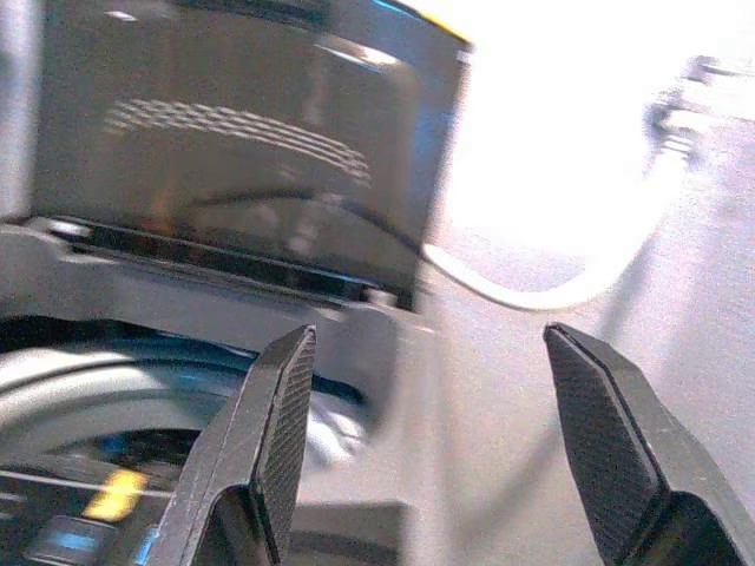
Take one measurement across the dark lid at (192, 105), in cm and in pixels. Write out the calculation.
True span ≈ 41.6 cm
Opposite edges: (42, 71), (440, 163)
Apparent span = sqrt((440 - 42)^2 + (163 - 71)^2) = 408 px
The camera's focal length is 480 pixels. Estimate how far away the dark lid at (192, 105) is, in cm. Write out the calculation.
Distance = focal length * true span / apparent span = 480 * 41.6 / 408 = 48.9 cm
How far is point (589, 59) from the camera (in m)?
0.548
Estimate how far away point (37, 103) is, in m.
0.493
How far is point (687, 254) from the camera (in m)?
0.578
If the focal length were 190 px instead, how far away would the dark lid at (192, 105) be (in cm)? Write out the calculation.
Distance = focal length * true span / apparent span = 190 * 41.6 / 408 = 19.4 cm
